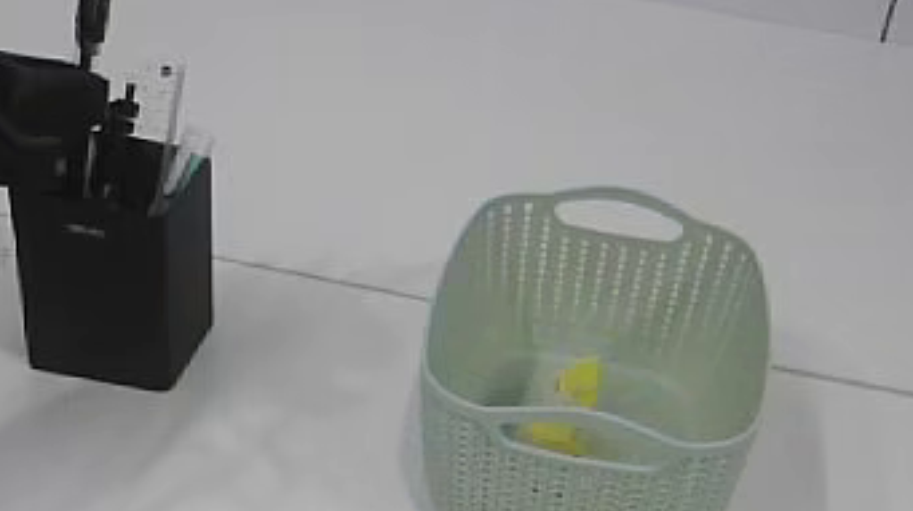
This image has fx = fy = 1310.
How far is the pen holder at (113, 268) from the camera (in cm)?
63.4
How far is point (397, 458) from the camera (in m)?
0.652
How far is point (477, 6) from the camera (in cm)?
116.2
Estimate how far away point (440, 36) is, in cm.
109.7
